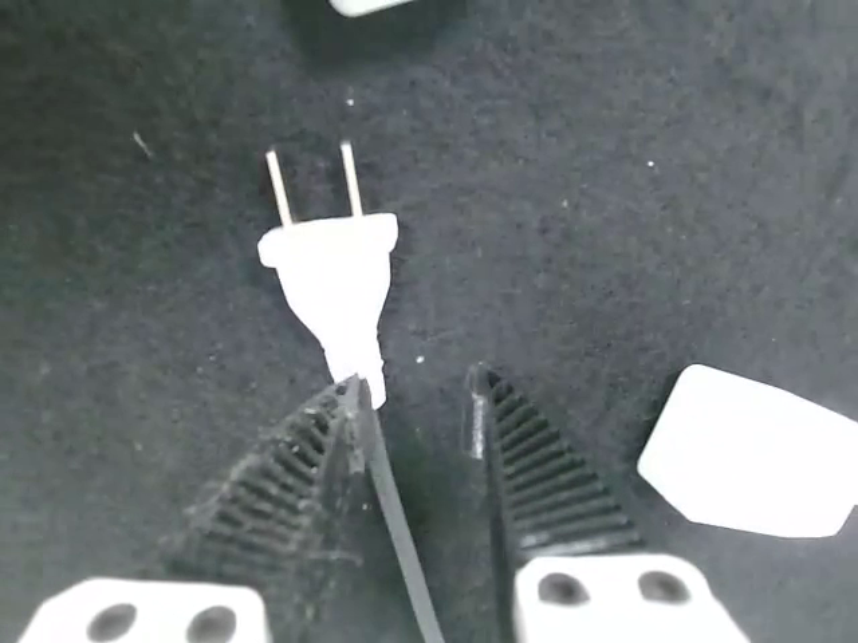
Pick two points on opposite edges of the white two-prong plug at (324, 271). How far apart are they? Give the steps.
Physical size ≈ 2.2 cm
Endpoints: (275, 268), (388, 277)
Size in pixels = √((388 - 275)² + (277 - 268)²) = 113 px
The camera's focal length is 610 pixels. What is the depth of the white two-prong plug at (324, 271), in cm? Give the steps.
Depth = focal length × physical size / size in pixels = 610 × 2.2 / 113 = 11.9 cm
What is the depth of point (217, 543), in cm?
8.4
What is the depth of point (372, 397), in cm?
12.7
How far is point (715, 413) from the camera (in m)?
0.13
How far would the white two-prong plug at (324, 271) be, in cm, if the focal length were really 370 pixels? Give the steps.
Depth = focal length × physical size / size in pixels = 370 × 2.2 / 113 = 7.2 cm
